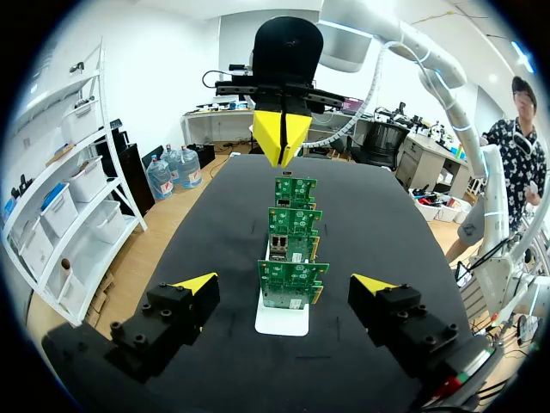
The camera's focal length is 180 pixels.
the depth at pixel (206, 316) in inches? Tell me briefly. Depth: 3.2 inches.
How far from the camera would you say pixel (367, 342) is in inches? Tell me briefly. Estimated at 8.1 inches.
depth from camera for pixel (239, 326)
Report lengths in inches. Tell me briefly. Roughly 9.1 inches.
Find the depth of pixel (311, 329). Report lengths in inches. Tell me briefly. Somewhere near 9.1 inches.
